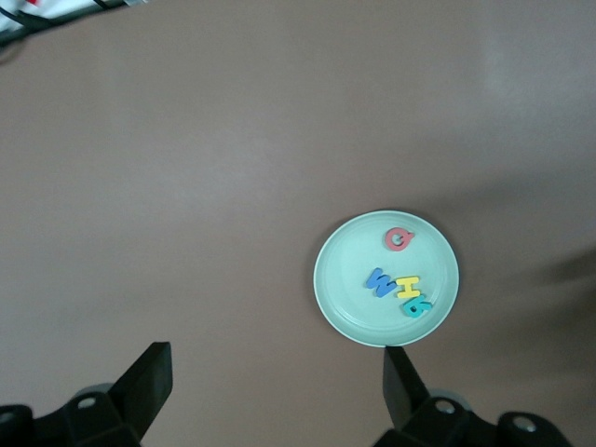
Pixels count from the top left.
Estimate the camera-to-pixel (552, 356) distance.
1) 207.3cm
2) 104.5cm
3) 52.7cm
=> 3
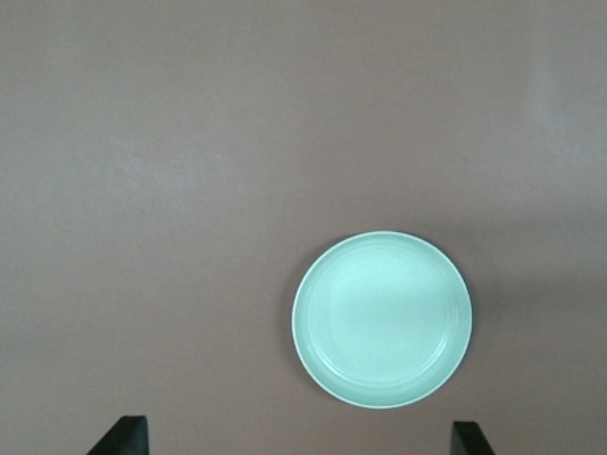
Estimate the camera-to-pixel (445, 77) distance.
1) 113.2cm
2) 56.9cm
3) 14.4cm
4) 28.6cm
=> 2
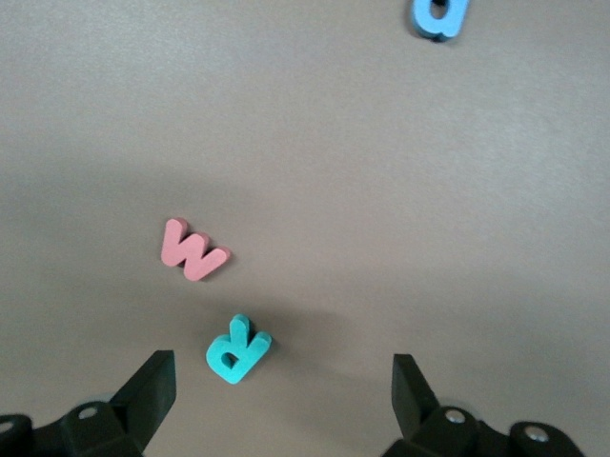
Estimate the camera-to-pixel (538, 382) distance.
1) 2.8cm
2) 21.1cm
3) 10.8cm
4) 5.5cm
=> 2
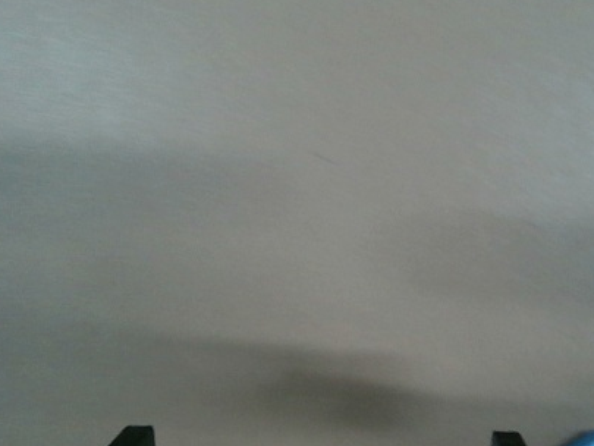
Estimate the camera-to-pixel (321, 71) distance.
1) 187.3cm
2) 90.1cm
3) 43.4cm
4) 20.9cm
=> 4
